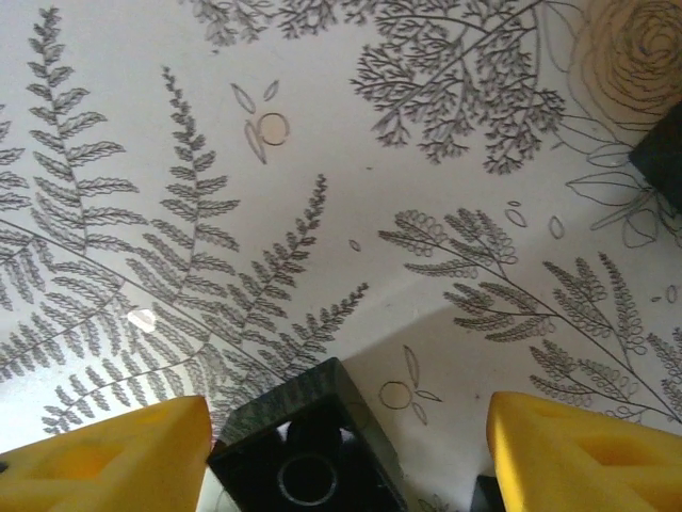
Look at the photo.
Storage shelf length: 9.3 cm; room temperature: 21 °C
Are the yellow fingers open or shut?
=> The yellow fingers are open.
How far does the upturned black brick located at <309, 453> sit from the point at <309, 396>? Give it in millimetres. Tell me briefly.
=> Best guess: 12 mm.
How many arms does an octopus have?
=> Eight arms
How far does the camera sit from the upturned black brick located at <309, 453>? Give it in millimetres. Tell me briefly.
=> 87 mm.
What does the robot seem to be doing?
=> Reaching for a black block
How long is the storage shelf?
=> 9.3 cm
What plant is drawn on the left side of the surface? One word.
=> Fern
